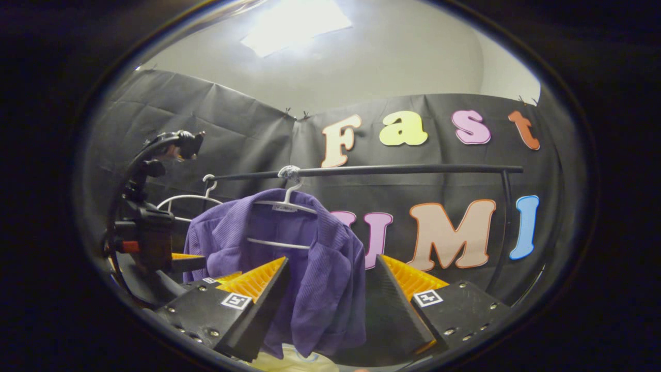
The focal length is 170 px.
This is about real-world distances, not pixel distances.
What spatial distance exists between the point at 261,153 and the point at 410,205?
80.9cm

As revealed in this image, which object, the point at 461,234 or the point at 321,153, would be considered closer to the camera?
the point at 461,234

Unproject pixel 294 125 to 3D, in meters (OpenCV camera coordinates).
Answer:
(-0.285, -0.560, 1.144)

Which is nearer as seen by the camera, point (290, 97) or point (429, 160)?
point (429, 160)

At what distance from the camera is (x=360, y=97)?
37.49 inches

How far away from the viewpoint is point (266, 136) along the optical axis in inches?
35.75

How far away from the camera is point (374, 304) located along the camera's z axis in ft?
1.623

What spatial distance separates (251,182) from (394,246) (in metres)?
0.731

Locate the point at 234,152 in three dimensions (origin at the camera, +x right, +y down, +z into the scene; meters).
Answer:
(-0.502, -0.222, 0.720)

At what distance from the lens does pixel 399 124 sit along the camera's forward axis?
2.366ft

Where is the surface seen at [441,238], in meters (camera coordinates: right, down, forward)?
(0.397, 0.198, 0.477)

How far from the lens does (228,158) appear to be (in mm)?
687

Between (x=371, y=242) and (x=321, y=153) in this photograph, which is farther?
(x=321, y=153)

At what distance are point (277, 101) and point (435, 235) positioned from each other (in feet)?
4.516

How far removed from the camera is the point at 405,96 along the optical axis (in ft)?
2.534

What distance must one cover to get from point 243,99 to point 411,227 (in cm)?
122.2

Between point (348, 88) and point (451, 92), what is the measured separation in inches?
27.81

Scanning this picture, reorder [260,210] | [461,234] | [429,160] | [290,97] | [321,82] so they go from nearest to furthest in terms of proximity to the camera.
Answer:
[260,210]
[461,234]
[429,160]
[321,82]
[290,97]

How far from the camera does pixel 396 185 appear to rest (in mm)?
629

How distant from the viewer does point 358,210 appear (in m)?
0.684

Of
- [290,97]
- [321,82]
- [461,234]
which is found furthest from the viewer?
[290,97]

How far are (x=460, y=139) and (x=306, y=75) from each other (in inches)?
41.21

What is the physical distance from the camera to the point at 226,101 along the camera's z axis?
0.705 metres
